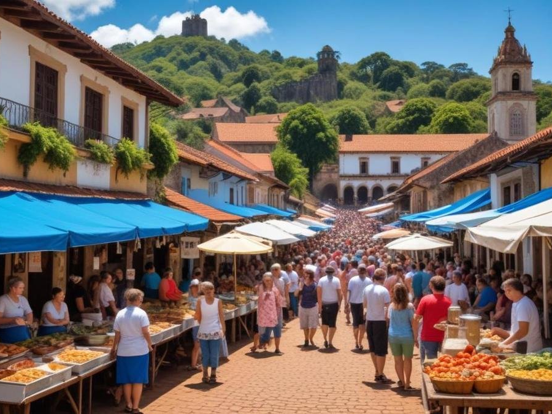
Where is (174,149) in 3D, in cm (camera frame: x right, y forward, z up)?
(-295, 1802, 165)

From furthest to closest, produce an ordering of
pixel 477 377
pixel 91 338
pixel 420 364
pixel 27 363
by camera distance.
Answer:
pixel 420 364, pixel 91 338, pixel 27 363, pixel 477 377

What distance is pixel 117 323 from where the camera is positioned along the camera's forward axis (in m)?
8.14

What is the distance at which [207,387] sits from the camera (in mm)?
9755

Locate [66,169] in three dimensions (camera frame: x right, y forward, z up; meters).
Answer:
(-4.06, 11.96, 0.73)

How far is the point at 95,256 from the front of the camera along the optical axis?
1346 cm

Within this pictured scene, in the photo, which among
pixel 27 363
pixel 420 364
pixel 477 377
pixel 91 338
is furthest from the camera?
pixel 420 364

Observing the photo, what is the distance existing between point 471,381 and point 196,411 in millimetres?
3936

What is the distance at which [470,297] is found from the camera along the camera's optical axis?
14.5 m

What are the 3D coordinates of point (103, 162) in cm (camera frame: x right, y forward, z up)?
(-389, 1393, 101)

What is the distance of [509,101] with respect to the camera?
60.4 m

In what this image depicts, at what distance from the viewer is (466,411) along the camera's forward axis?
7593 millimetres

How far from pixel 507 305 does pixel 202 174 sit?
15756 millimetres

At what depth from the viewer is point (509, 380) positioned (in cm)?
619

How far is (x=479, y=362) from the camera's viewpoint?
6.52 m

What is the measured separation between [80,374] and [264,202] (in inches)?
1302

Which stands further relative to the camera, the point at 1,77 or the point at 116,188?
the point at 116,188

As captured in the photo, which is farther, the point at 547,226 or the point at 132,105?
the point at 132,105

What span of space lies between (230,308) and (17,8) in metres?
7.33

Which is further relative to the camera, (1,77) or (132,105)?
(132,105)

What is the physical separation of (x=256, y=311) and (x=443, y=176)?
19703 millimetres

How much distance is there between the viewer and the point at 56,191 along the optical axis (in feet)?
38.0

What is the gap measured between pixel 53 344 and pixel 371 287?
5180 millimetres
